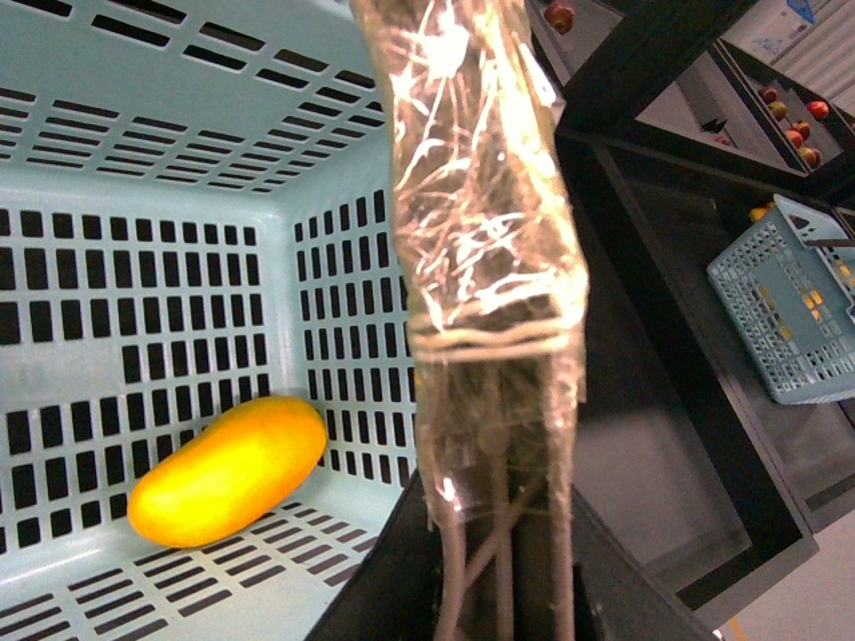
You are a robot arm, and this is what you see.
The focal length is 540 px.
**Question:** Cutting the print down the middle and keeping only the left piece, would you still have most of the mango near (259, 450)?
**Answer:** yes

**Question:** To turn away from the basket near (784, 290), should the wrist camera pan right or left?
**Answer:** left

